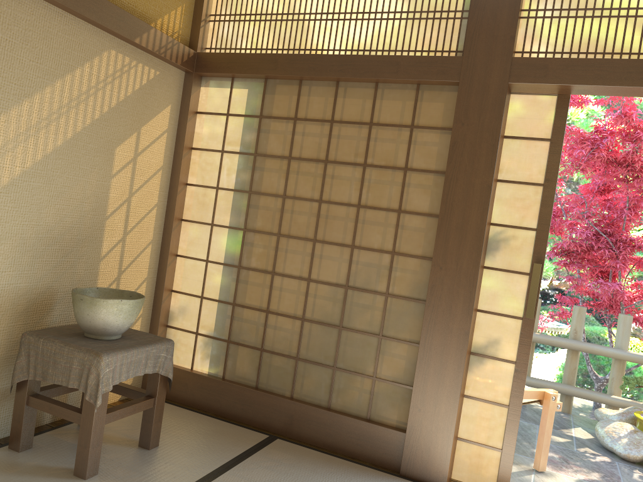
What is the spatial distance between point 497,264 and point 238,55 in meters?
2.09

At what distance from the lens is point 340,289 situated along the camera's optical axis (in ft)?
11.2

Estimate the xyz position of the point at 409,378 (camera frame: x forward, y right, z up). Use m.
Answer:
(3.22, 0.51, -0.80)

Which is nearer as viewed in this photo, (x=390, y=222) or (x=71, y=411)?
(x=71, y=411)

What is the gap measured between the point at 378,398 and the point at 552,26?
2.29 m

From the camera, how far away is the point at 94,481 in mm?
2569

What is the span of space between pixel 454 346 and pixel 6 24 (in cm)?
274

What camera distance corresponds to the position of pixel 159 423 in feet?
9.90

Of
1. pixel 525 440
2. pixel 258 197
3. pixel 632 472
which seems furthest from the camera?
pixel 525 440

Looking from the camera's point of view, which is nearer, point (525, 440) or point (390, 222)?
point (390, 222)

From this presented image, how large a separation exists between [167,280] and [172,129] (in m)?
1.03

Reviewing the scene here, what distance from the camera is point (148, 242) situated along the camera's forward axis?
12.1 ft

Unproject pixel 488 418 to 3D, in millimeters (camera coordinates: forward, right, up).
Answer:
(3149, 946, -1007)

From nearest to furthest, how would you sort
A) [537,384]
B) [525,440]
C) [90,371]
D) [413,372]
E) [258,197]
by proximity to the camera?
1. [90,371]
2. [413,372]
3. [258,197]
4. [525,440]
5. [537,384]

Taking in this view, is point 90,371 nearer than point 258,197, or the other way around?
point 90,371

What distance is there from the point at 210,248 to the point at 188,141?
2.45 ft

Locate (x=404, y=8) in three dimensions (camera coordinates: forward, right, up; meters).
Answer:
(3.30, 0.49, 1.38)

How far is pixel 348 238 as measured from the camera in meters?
3.39

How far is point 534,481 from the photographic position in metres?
3.59

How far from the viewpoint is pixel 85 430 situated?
2.58 meters

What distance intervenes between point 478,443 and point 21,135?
2.92m

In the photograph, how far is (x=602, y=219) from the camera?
5.70 m

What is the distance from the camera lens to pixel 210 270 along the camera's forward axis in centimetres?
377
